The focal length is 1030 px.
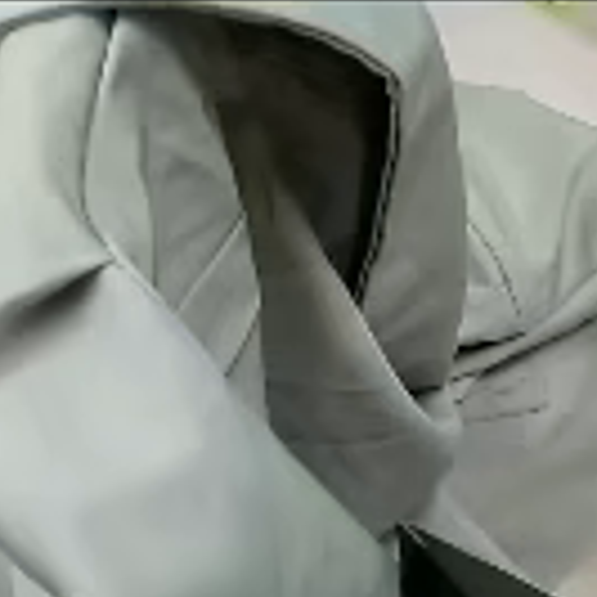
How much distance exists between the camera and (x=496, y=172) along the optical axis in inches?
17.29

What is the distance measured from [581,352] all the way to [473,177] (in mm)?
83

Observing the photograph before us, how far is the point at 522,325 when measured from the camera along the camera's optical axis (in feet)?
1.368

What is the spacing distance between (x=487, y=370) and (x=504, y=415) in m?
0.024

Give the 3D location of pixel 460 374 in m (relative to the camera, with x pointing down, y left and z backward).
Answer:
(0.031, -0.064, -0.421)

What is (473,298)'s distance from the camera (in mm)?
410

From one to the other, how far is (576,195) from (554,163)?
1.8 cm

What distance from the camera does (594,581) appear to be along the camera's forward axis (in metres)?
0.341

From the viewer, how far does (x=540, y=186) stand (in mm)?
434

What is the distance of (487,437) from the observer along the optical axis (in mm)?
402

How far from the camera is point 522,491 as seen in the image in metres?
0.375

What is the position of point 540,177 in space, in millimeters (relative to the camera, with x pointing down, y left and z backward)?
(-47, -96, -437)

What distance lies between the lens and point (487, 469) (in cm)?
38.9

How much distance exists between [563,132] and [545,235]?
0.162ft

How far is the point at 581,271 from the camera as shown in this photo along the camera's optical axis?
42.0 cm

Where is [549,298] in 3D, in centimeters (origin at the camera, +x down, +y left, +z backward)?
(0.1, -9.6, -41.6)

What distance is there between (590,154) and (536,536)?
160mm
